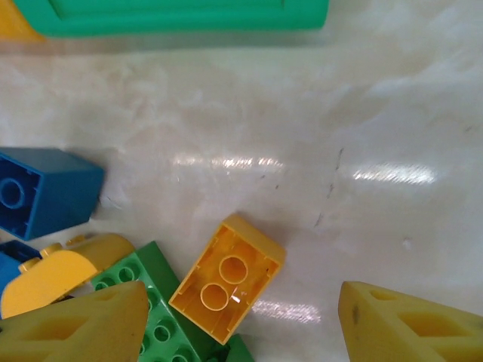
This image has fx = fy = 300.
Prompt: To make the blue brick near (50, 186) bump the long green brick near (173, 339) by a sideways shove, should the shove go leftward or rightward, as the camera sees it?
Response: rightward

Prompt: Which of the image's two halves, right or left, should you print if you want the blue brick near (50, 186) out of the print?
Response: right

